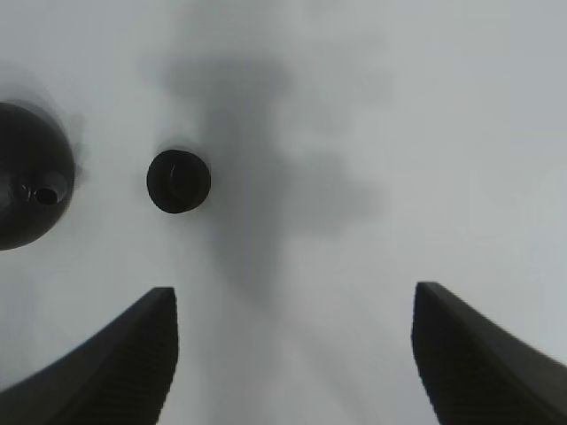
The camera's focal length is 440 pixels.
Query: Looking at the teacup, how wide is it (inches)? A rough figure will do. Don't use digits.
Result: Two inches.
